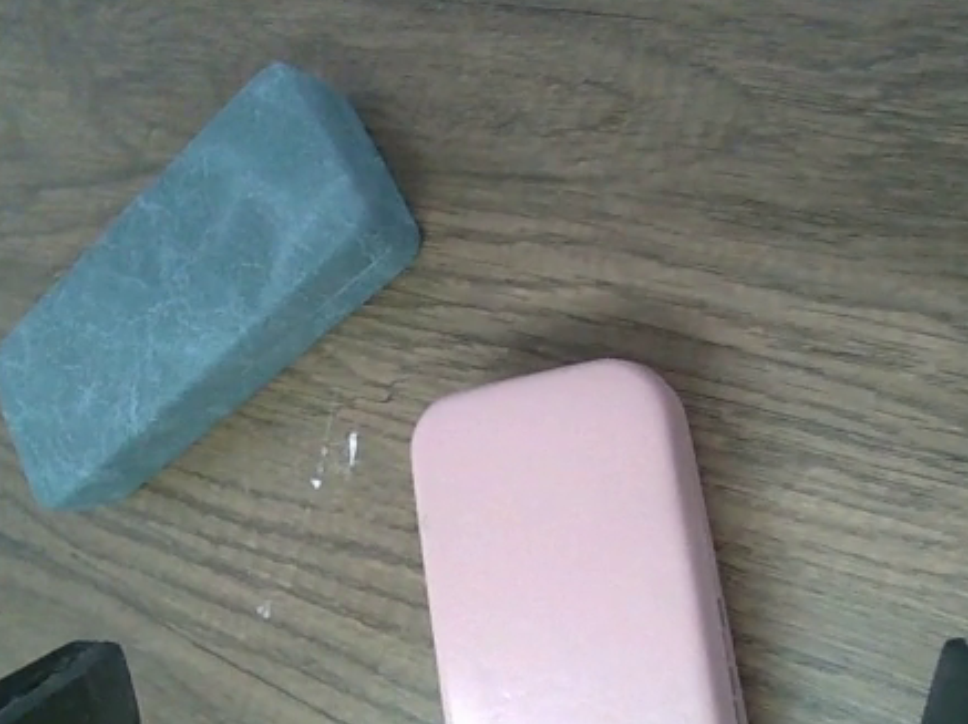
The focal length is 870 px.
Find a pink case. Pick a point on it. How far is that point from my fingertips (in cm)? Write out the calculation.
Where the fingertips would meet: pixel (530, 695), depth: about 9.5 cm
Pink case: pixel (592, 694), depth: about 19.6 cm
Forward = object depth - fingertip depth = 19.6 - 9.5 = 10.1 cm
Right of the fingertips: about 1.6 cm
Down from the fingertips: about 3.6 cm
Total distance = sqrt(forward^2 + right^2 + down^2) = sqrt(10.1^2 + 1.6^2 + 3.6^2) = 10.8 cm
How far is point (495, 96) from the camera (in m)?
0.257
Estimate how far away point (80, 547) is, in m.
0.327
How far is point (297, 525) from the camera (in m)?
0.279
